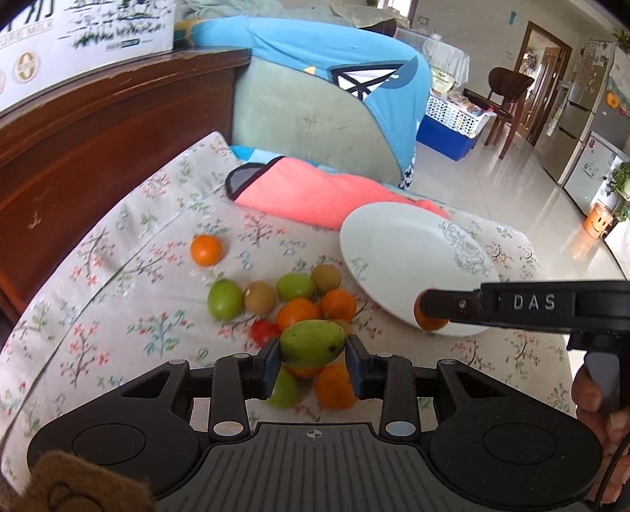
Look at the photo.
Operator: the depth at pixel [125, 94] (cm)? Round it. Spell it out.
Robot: Twenty centimetres.
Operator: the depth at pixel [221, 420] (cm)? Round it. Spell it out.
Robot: Six centimetres.
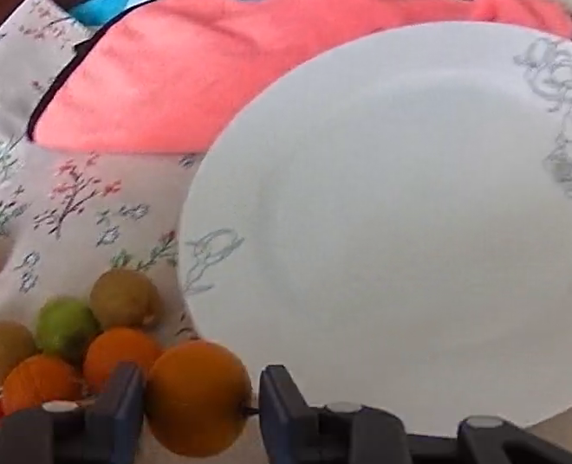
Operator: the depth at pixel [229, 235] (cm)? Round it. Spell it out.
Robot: Twenty-seven centimetres.
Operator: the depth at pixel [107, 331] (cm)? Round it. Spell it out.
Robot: Twenty-four centimetres.
